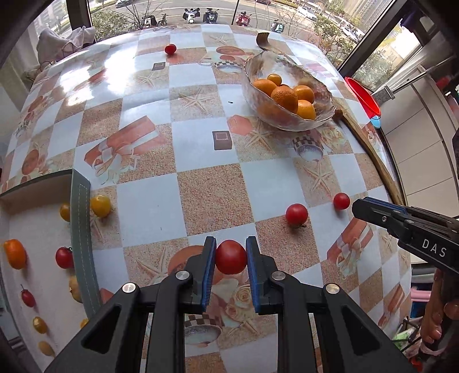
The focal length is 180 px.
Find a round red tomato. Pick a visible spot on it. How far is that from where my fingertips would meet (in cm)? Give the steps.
Where the fingertips would meet: pixel (230, 242), depth ≈ 13.1 cm
Round red tomato: pixel (231, 257), depth ≈ 10.7 cm
Ahead = object depth - fingertip depth = 10.7 - 13.1 = -2.4 cm
Right of the fingertips ≈ 0.0 cm
Down from the fingertips ≈ 0.4 cm
Straight-line distance = sqrt(ahead^2 + right^2 + down^2) = sqrt((-2.4)^2 + 0.0^2 + 0.4^2) = 2.4 cm
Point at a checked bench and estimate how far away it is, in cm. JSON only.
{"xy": [149, 207], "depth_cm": 15.5}
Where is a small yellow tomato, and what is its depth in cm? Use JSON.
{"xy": [100, 205], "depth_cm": 12.9}
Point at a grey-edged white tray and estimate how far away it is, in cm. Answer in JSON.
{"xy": [80, 218], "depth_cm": 12.0}
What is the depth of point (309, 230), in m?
0.179
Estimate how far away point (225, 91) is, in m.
0.209
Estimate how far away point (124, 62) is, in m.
0.198
